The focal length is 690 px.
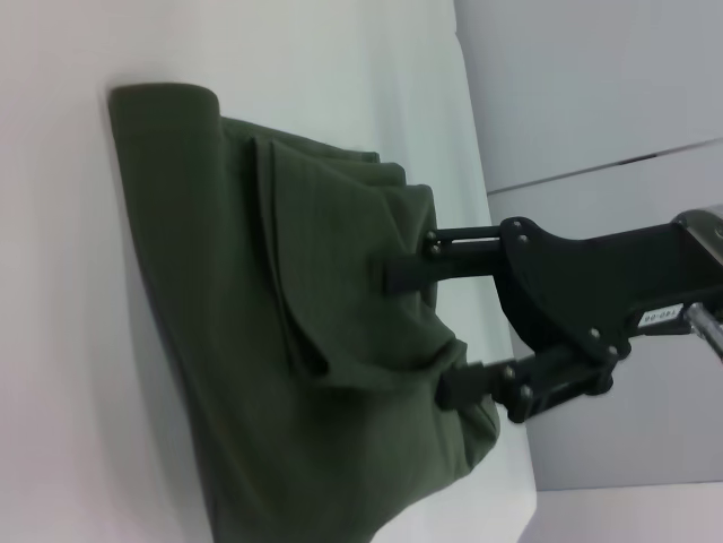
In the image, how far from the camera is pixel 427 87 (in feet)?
2.268

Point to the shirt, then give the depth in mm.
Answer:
(284,341), 300 mm

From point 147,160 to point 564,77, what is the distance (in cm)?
69.1

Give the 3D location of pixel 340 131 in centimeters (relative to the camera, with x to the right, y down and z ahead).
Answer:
(-0.9, -9.8, 46.6)

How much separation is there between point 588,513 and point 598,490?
0.050 metres

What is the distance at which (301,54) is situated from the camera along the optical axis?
430 millimetres

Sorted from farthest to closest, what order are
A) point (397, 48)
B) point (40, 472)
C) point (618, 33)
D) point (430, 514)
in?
point (618, 33), point (397, 48), point (430, 514), point (40, 472)

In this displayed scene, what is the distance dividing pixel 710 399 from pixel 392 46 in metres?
0.533

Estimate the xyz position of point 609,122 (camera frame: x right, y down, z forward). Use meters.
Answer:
(0.303, -0.182, 0.824)

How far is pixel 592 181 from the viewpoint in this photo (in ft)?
2.735

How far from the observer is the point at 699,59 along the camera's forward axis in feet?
2.571

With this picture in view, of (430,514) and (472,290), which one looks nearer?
(430,514)

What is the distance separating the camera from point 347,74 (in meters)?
0.498

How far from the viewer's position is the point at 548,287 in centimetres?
27.7

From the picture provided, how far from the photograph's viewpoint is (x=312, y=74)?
44.1cm

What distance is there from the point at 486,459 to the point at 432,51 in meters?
0.419

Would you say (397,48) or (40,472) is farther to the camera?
(397,48)

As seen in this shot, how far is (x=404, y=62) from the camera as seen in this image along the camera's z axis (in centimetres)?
63.6

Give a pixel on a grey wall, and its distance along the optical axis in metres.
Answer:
[588,92], 0.832 metres
